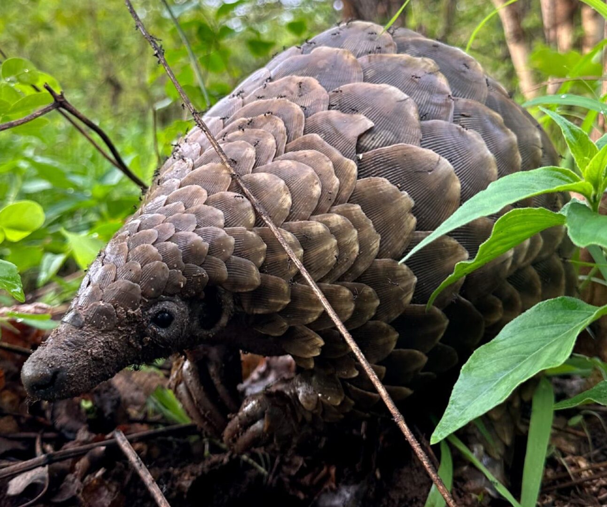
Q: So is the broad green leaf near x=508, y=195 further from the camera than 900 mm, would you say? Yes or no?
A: no
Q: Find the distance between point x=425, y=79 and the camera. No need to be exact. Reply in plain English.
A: Approximately 586 mm.
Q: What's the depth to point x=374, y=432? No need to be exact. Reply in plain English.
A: I'd say 615 mm.
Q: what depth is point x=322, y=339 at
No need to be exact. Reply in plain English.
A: Roughly 539 mm.
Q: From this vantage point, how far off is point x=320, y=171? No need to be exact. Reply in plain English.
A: It's 535 mm away.
